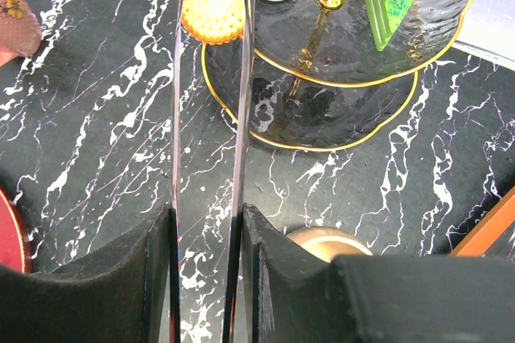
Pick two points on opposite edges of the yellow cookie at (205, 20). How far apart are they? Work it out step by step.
True size ≈ 3.8 cm
Edges: (181, 20), (243, 20)
Apparent size = 243 - 181 = 62 px
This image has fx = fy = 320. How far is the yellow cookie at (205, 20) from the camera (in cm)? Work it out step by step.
Depth = focal length · true size / apparent size = 320 · 3.8 / 62 = 19.6 cm
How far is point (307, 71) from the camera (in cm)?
23.9
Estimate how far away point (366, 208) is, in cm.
34.9
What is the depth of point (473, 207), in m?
0.34
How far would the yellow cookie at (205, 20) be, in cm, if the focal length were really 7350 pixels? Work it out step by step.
Depth = focal length · true size / apparent size = 7350 · 3.8 / 62 = 450.5 cm
